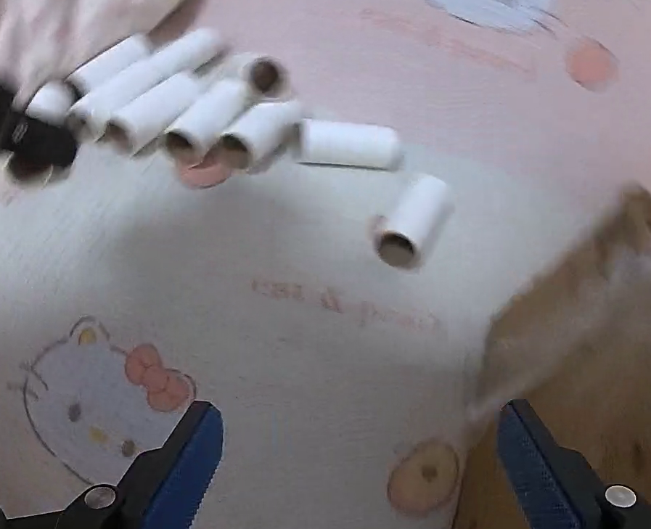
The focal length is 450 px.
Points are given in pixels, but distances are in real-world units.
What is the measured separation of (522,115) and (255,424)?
39.4cm

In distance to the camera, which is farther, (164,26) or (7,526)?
(164,26)

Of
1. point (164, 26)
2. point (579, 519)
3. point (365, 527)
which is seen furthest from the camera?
point (164, 26)

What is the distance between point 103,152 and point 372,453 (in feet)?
1.152

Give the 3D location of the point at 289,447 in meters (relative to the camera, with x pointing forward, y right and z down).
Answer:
(0.249, -0.023, 0.108)

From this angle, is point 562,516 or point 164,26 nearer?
point 562,516

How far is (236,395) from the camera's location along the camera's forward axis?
0.267 meters

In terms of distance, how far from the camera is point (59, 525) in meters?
0.063

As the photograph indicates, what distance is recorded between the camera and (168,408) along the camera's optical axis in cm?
26.0

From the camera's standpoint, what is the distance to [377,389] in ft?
0.888

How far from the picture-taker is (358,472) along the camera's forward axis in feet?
0.791

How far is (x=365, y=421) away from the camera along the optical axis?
0.259 meters

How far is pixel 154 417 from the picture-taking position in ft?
0.839

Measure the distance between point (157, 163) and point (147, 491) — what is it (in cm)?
34.8

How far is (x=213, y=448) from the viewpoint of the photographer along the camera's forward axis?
0.101 m

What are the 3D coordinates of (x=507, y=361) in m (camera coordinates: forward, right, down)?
(0.248, 0.109, 0.058)

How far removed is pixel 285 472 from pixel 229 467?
3.4cm

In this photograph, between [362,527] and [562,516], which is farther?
[362,527]

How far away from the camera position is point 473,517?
21.1 centimetres

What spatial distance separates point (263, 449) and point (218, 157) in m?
0.242

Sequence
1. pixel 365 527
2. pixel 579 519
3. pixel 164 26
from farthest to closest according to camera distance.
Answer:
pixel 164 26
pixel 365 527
pixel 579 519

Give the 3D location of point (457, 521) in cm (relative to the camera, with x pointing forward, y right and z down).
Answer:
(22.3, 7.6, 15.1)

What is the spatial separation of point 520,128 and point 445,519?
37.1cm
